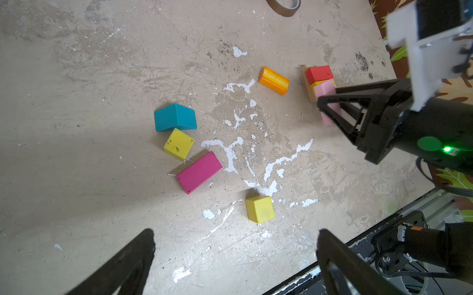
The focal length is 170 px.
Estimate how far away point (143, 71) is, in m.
0.246
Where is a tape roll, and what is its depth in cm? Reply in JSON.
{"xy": [284, 11], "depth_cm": 37.5}
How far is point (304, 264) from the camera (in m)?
0.281
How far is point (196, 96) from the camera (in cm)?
26.9
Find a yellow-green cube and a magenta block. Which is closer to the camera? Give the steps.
Yellow-green cube: at (178, 145), depth ≈ 21.5 cm
Magenta block: at (207, 166), depth ≈ 23.9 cm
Comparison: 21.5 < 23.9
Closer: yellow-green cube
